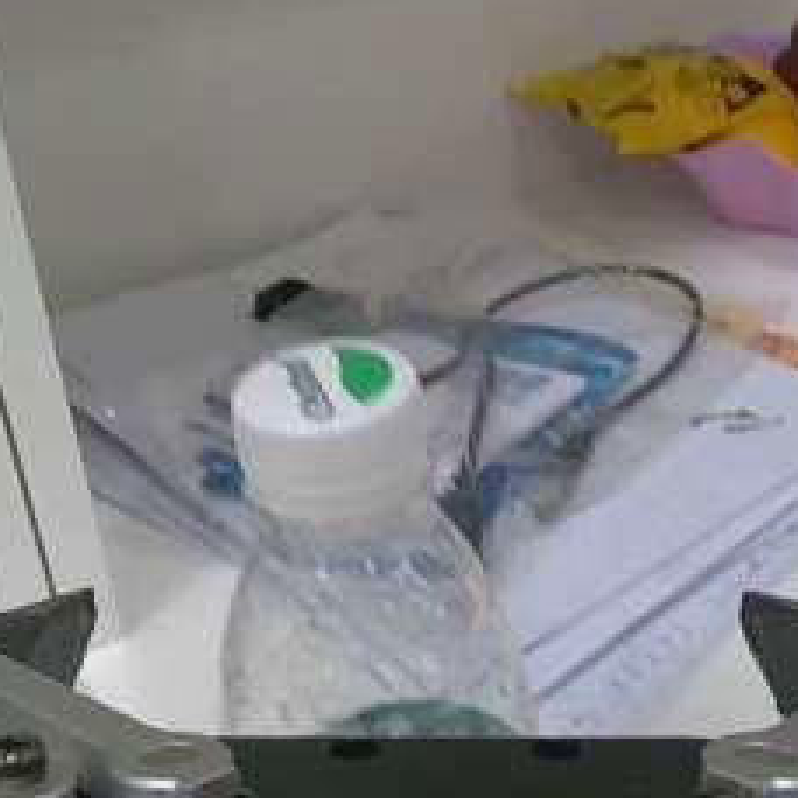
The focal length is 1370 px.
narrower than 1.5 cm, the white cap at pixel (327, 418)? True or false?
false

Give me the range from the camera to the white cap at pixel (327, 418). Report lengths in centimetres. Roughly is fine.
22 cm

